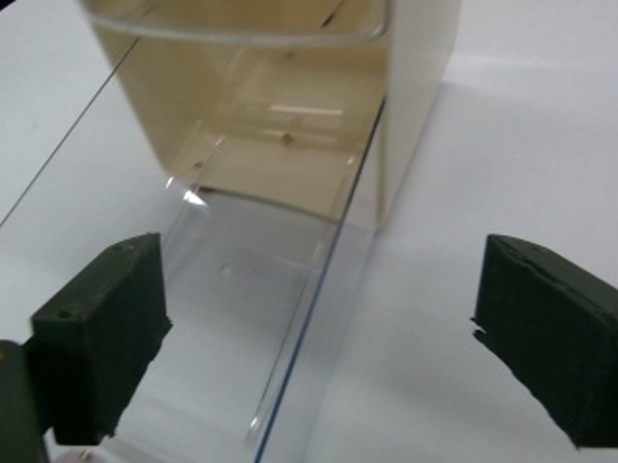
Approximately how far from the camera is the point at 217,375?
175 millimetres

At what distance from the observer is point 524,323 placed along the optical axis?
0.273 feet

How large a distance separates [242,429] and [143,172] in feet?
0.569

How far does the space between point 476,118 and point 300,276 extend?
0.150m

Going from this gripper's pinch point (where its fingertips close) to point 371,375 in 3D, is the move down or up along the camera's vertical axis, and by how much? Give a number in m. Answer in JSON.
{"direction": "down", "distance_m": 0.051}

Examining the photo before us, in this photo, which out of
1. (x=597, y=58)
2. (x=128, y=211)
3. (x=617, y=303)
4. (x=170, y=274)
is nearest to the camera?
(x=617, y=303)

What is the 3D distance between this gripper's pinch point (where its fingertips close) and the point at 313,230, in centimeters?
10.6

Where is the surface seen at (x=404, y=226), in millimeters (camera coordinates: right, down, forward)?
(48, -2, 214)

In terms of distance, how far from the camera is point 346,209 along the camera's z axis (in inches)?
8.45

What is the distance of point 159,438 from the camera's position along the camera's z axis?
0.530 ft

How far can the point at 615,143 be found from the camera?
23.3 centimetres

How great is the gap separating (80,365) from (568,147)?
0.256 meters

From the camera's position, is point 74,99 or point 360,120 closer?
point 360,120

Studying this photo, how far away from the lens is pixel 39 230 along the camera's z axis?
9.57 inches

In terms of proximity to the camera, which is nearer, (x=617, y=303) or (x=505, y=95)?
(x=617, y=303)

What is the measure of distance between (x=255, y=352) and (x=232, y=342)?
12 millimetres

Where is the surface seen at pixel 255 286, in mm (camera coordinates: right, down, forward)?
(-26, 26, 201)

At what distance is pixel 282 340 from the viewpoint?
18.2 centimetres

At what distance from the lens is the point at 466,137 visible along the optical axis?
0.819 ft

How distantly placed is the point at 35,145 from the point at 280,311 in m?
0.241

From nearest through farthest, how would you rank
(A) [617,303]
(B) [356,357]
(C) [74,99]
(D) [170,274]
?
(A) [617,303] < (B) [356,357] < (D) [170,274] < (C) [74,99]

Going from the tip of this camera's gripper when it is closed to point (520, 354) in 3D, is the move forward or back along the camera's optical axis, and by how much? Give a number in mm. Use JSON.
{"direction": "back", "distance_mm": 28}

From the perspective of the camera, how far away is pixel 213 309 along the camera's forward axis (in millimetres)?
196

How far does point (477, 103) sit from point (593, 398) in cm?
23.5

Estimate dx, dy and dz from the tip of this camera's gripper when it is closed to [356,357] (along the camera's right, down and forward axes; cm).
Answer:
(1.6, 4.6, 6.1)

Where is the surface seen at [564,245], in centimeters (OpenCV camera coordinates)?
(11.6, 0.7, 19.6)
